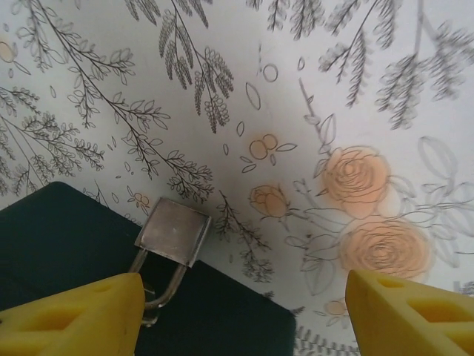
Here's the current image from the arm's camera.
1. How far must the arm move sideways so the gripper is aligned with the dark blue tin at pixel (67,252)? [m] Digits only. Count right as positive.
-0.081
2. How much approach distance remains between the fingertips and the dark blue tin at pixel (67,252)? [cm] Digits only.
3.4
